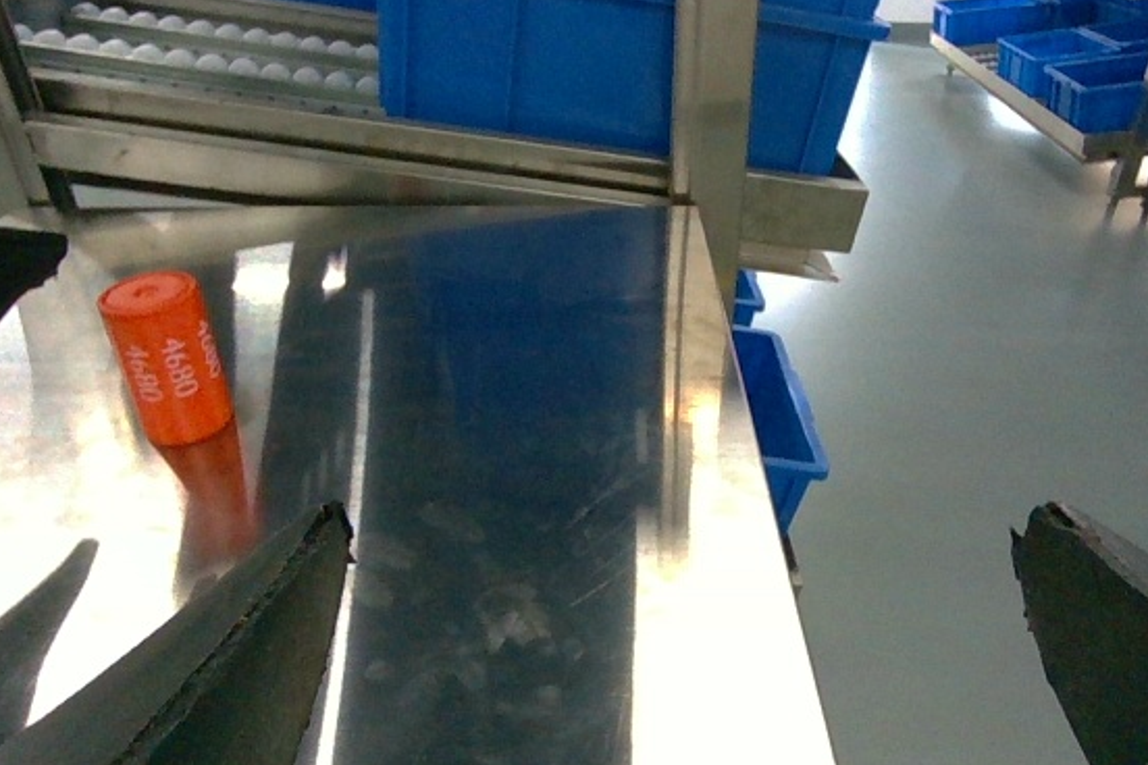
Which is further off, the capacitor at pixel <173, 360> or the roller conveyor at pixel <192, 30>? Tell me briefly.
The roller conveyor is the more distant one.
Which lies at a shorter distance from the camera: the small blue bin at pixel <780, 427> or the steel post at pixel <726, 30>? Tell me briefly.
Should be the steel post.
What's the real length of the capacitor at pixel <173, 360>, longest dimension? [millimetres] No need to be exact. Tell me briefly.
I'd put the capacitor at pixel <173, 360> at 95 mm.
